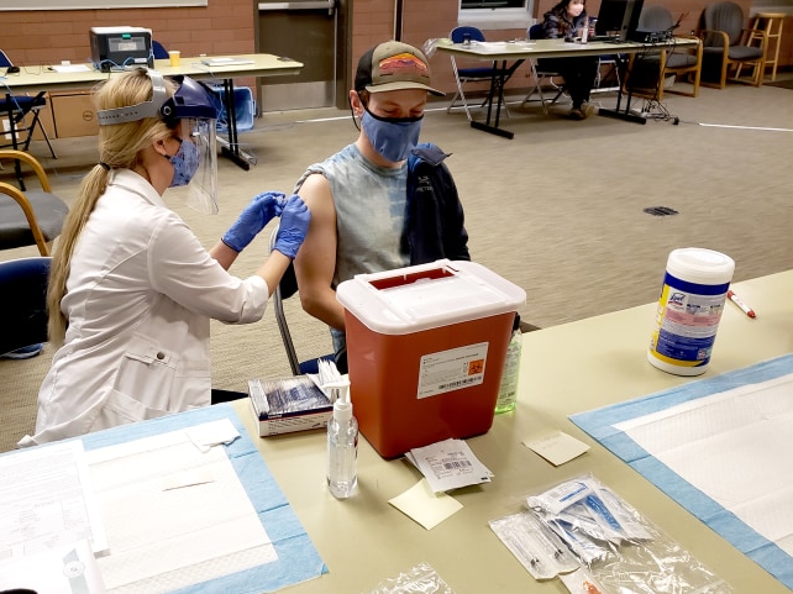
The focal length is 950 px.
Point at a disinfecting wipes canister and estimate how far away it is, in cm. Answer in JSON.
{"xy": [689, 310], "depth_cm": 150.8}
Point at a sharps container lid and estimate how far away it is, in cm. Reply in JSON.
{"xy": [429, 297], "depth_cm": 133.3}
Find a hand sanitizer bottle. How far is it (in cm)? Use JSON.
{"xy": [341, 442], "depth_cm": 127.9}
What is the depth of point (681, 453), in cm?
138.8
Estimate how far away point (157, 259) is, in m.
1.66
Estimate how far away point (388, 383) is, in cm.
130.9
